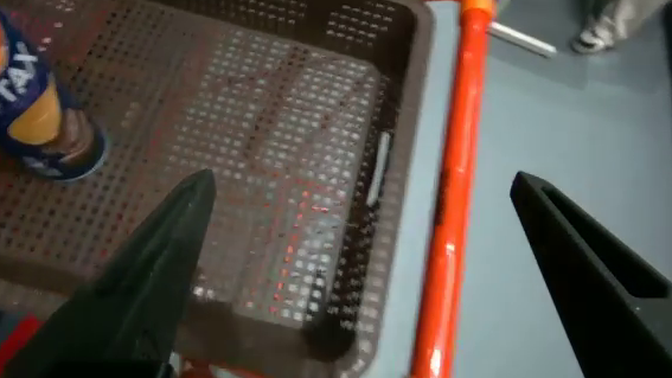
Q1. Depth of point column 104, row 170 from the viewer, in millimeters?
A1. It's about 361 mm away.

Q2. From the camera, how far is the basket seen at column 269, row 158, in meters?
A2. I'd say 0.398 m.

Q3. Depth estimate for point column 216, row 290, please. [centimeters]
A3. Maybe 34.0 cm.

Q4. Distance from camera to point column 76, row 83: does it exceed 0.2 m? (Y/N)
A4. Y

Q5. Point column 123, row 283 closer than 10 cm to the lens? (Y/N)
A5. Y

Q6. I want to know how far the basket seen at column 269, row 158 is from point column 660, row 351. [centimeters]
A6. About 35.9 cm, straight-line.

